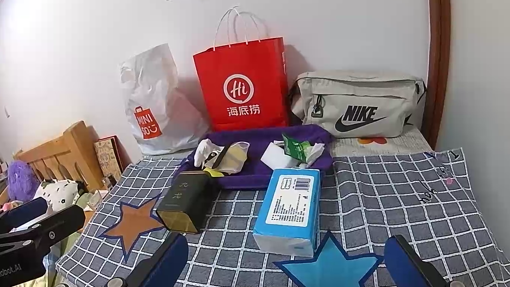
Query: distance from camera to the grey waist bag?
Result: 56.5 cm.
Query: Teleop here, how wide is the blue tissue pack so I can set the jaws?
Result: 9.5 cm.
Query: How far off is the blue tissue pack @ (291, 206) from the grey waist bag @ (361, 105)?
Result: 35.5 cm.
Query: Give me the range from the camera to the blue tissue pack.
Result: 36.5 cm.
